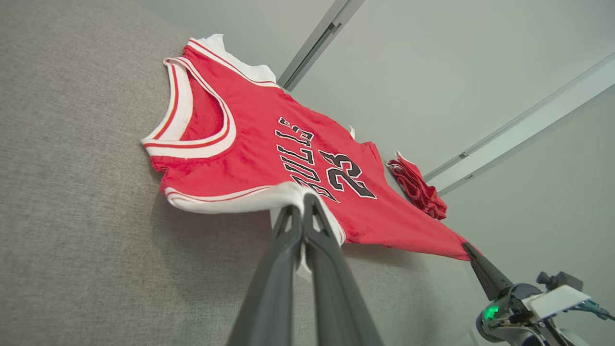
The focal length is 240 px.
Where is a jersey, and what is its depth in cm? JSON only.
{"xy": [246, 150], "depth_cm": 26.3}
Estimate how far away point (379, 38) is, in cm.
73.6
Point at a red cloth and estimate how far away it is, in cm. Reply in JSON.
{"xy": [421, 192], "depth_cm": 54.2}
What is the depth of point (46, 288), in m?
0.12
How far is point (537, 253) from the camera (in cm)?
100.0
